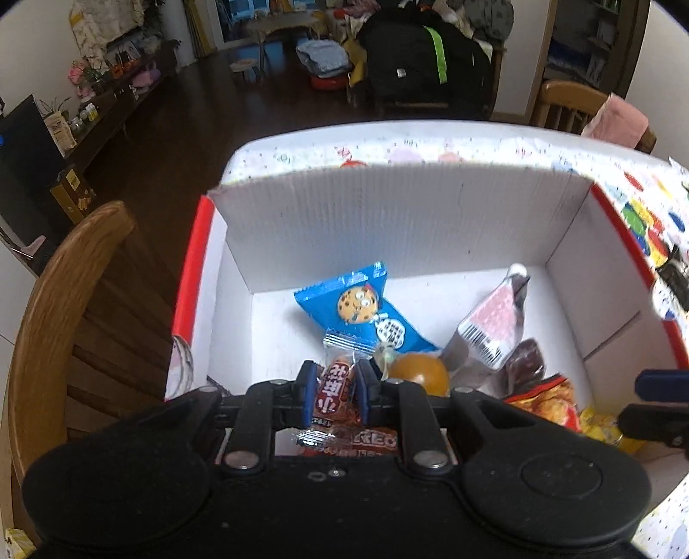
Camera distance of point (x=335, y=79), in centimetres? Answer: roughly 190.7 centimetres
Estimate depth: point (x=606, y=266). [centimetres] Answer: roughly 17.3 centimetres
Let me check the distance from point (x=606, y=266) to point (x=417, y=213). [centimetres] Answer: roughly 15.0 centimetres
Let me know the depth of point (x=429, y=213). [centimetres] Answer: roughly 20.4 centimetres
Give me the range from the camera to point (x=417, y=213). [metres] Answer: roughly 0.204 metres
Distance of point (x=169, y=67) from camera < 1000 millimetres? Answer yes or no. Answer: no
